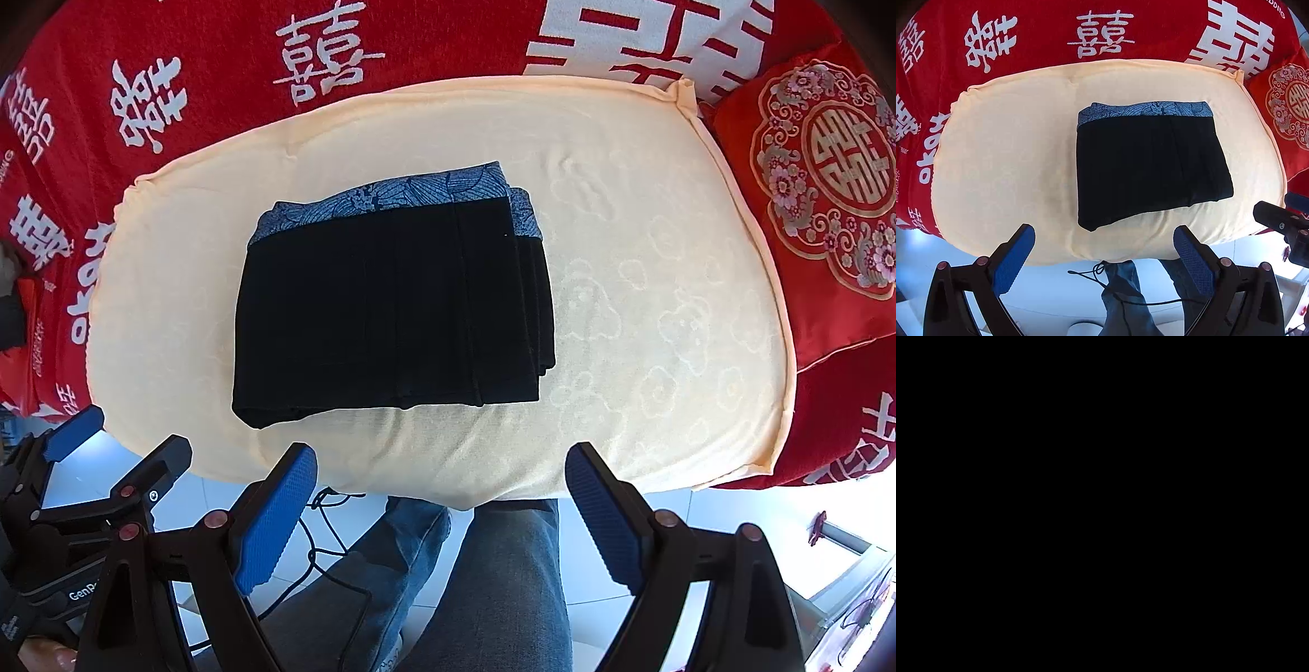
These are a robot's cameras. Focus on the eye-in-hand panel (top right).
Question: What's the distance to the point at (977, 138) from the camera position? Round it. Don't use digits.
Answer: Thirty-eight centimetres

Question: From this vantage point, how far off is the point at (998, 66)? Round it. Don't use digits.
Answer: Thirty-seven centimetres

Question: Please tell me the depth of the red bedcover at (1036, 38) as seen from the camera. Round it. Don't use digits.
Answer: Thirty-two centimetres

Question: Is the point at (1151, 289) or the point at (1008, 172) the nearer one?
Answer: The point at (1008, 172)

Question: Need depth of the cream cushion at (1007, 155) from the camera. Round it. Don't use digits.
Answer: Thirty-seven centimetres

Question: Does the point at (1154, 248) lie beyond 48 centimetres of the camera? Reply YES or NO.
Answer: NO

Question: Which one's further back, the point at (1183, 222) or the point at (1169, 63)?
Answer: The point at (1169, 63)

